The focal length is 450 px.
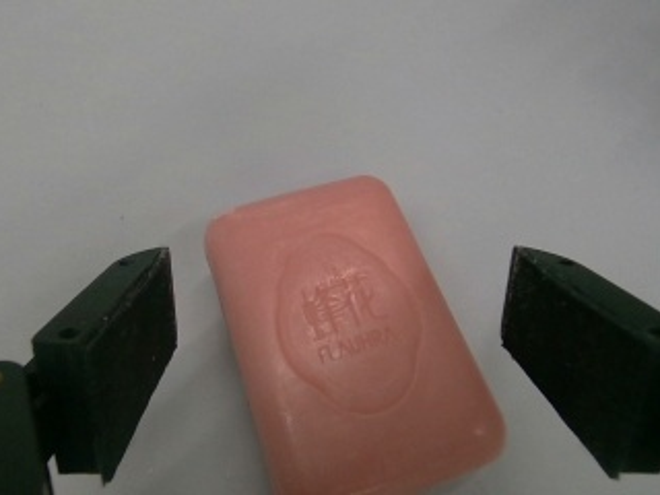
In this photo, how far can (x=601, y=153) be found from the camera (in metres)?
0.171

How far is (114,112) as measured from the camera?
15.8 cm

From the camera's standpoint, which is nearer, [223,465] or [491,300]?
[223,465]

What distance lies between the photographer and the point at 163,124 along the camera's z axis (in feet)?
0.517

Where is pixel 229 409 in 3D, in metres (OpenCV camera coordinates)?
(-0.027, 0.043, 0.117)

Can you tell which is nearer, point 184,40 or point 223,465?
point 223,465

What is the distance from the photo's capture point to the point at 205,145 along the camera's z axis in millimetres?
155

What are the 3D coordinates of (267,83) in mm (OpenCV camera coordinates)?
(-25, -64, 171)

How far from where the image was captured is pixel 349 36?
0.188 metres

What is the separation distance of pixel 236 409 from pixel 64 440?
0.059m

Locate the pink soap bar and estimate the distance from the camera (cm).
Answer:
(353, 331), 10.1 cm

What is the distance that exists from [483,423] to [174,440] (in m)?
0.075

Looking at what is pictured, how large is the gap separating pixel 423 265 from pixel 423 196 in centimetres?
4.7

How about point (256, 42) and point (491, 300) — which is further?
point (256, 42)

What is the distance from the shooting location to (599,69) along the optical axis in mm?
192

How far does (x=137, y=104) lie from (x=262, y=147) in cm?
5.2

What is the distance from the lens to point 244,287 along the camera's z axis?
10.4 cm

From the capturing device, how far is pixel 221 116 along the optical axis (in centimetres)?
16.2
